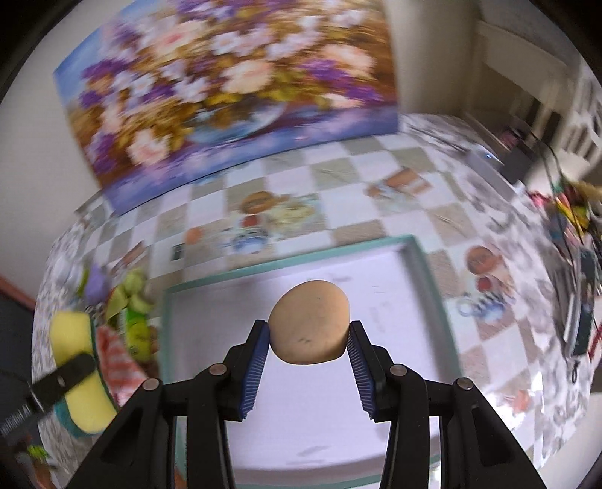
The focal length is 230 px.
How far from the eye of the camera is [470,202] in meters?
0.27

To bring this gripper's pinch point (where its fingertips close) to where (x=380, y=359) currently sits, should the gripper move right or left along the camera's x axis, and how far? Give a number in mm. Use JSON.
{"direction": "right", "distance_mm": 28}

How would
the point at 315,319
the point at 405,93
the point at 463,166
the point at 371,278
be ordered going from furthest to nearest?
the point at 405,93
the point at 463,166
the point at 371,278
the point at 315,319

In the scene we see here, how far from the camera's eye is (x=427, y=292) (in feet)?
0.70

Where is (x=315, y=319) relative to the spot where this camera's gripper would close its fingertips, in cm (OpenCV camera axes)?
(0.4, -1.0, -2.0)

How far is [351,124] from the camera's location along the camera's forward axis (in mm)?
332

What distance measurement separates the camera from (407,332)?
21.0cm

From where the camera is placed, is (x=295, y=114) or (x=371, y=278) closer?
(x=371, y=278)

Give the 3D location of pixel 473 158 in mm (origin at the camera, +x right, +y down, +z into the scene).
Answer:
(287, -180, 285)

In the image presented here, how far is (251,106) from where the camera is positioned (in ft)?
0.95

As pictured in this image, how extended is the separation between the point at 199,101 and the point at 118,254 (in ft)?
0.98

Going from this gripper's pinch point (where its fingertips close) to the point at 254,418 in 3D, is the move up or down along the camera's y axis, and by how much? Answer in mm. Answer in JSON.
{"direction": "down", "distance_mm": 119}

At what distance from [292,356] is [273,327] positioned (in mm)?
18

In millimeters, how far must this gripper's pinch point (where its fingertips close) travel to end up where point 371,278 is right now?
133

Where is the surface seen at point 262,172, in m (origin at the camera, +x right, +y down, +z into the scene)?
(-0.066, -0.144, 0.338)

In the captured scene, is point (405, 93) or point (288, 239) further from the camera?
point (405, 93)

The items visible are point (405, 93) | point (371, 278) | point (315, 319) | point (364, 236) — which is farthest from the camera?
point (405, 93)

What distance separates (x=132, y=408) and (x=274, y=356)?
0.18 meters

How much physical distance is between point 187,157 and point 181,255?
0.17 m

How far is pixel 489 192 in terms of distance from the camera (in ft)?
0.89

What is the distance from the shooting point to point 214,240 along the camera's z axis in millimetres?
294

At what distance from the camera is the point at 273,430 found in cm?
18.5

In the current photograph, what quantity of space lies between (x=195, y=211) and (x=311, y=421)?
32.4 cm

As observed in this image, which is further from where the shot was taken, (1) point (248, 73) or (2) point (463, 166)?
(2) point (463, 166)

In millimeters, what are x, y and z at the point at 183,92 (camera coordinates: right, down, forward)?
(-187, -266, 244)

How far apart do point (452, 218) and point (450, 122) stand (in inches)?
11.72

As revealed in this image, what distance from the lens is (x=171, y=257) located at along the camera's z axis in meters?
0.29
